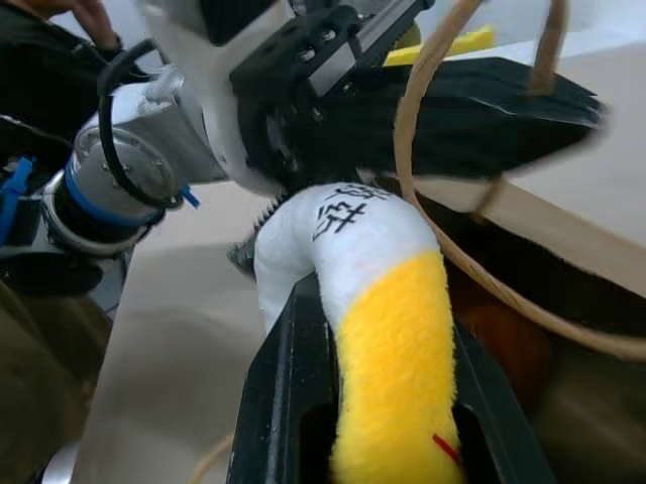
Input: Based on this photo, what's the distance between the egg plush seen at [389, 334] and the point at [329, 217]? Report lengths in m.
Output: Approx. 0.025 metres.
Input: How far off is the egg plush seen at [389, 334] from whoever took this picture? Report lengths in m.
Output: Approx. 0.057 metres.
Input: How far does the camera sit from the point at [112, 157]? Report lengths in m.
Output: Approx. 0.192 metres.
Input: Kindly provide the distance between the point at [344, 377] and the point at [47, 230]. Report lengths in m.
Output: Approx. 0.268 metres.
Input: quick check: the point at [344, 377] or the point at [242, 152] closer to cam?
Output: The point at [344, 377].
